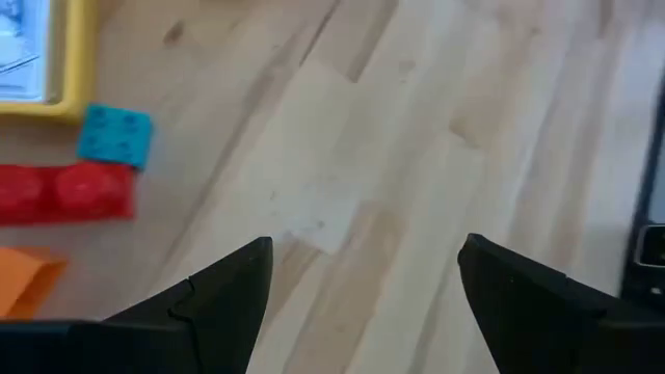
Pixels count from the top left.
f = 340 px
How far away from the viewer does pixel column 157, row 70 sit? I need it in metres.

around 0.224 metres

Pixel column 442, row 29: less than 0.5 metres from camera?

yes

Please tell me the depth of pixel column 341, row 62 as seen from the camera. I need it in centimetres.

around 26.6 centimetres

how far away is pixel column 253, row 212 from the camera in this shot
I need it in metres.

around 0.229 metres

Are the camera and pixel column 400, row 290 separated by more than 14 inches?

no

